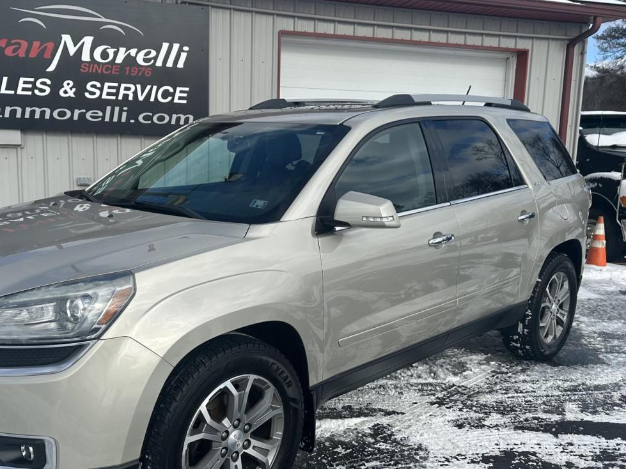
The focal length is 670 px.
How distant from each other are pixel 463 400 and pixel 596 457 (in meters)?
0.88

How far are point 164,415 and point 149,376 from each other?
6.9 inches

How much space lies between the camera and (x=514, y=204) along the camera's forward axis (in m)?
4.38

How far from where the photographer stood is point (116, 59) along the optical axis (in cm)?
753

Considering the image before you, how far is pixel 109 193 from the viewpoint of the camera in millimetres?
3722

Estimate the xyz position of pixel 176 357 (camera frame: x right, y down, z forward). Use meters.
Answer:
(-0.50, 0.45, 2.41)

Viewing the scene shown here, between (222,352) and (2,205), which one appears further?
(2,205)

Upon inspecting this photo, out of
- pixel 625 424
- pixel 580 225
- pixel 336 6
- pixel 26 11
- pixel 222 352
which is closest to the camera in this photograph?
pixel 222 352

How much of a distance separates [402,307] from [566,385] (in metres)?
1.86

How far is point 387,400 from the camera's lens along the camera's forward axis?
4291 millimetres

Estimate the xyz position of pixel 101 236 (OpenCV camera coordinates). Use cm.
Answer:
(-89, 1, 277)

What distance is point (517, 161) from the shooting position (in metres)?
4.62

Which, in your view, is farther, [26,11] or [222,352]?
[26,11]

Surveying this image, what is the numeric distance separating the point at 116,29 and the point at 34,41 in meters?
0.90

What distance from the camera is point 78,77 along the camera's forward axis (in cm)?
736

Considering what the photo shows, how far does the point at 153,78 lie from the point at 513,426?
564cm

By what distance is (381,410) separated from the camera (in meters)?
4.12

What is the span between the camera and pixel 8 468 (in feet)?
7.44

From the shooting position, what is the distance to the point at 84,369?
2.22 meters

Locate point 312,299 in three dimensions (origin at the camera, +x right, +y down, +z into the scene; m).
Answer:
(-0.01, 0.29, 2.97)

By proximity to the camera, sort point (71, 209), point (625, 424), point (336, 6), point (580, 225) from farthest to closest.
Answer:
1. point (336, 6)
2. point (580, 225)
3. point (625, 424)
4. point (71, 209)

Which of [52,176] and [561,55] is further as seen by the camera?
[561,55]

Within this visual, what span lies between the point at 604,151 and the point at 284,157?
829 cm
